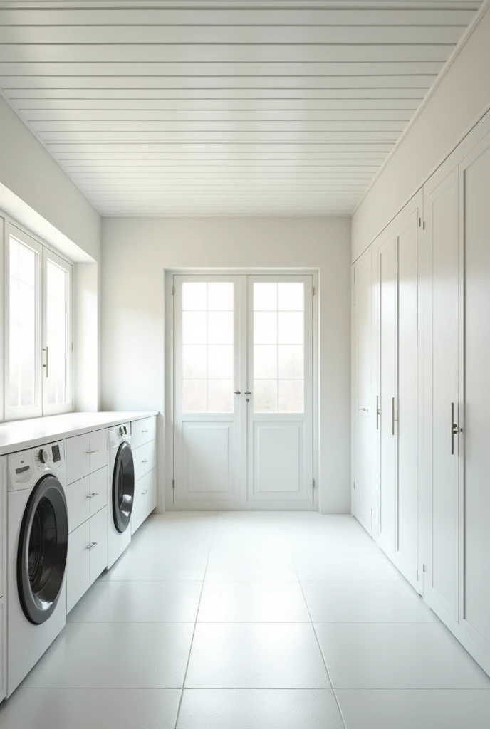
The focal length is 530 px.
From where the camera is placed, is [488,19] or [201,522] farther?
[201,522]

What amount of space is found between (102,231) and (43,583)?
3.27 metres

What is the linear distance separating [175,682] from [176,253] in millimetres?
3486

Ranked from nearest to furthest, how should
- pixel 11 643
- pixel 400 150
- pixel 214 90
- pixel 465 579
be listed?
pixel 11 643 → pixel 465 579 → pixel 214 90 → pixel 400 150

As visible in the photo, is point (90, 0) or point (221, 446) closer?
point (90, 0)

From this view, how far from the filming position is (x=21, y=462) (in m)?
1.91

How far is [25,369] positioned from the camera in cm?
352

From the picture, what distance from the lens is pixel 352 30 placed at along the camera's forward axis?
2.17 meters

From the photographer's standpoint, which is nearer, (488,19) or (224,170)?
(488,19)

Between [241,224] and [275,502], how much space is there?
2.51 meters

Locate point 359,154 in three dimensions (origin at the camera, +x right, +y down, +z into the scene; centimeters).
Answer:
(74, -135, 340)

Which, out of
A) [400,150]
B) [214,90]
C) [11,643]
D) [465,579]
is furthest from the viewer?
[400,150]

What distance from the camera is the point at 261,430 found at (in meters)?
4.77

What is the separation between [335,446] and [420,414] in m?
1.95

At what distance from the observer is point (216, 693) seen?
1890 millimetres

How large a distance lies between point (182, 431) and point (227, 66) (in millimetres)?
3102

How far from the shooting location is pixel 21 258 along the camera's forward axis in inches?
135

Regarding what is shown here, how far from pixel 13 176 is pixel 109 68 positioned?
79cm

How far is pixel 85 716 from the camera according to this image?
1.76 m

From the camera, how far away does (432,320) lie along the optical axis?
2561 mm

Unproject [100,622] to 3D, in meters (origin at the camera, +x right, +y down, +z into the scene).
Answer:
(-0.68, 1.20, 2.46)

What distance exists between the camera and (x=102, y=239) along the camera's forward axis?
4660 millimetres

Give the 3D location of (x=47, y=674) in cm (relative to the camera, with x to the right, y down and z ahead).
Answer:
(-75, 118, 200)
